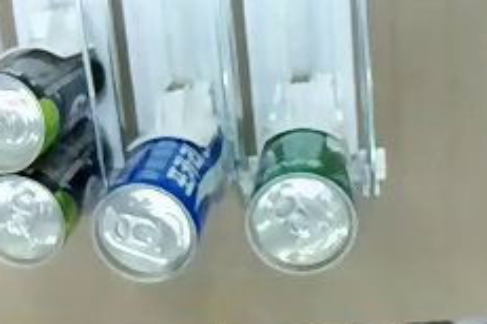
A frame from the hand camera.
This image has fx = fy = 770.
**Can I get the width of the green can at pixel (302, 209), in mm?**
48 millimeters

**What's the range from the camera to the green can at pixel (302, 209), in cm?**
35.4 centimeters

